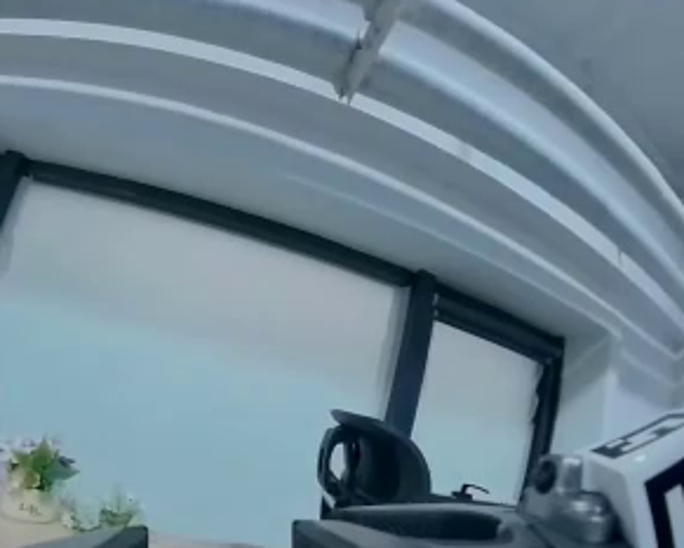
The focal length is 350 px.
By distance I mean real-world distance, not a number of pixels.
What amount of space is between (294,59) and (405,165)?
0.519m

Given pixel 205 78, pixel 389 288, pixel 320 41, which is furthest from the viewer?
pixel 389 288

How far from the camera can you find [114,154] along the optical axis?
1026 millimetres

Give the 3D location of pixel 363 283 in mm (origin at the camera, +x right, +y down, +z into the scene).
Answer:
(84, 36, 1457)

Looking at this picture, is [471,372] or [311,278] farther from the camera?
[471,372]

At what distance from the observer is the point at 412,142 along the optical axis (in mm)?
1199

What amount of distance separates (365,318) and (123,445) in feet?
3.330

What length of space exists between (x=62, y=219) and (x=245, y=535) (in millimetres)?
1355

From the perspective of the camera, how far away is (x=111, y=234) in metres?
1.101

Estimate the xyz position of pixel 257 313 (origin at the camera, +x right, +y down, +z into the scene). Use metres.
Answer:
(-0.296, 0.139, 1.239)

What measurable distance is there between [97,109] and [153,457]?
1173mm

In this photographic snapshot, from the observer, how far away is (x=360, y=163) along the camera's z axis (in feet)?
4.020

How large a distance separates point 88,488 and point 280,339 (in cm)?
87.0

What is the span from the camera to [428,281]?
4.973 ft

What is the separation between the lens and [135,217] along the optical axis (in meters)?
1.156

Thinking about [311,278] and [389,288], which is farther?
[389,288]

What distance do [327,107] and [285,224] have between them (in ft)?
1.477

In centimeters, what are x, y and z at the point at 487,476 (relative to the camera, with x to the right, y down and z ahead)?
(70.6, 85.4, 147.0)

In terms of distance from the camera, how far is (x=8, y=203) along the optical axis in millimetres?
943

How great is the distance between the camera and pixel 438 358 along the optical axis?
58.18 inches

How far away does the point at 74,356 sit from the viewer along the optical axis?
924 millimetres

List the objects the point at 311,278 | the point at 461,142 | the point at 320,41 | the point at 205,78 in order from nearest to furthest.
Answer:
the point at 320,41 → the point at 205,78 → the point at 461,142 → the point at 311,278

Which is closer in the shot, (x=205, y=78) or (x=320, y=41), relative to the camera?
(x=320, y=41)
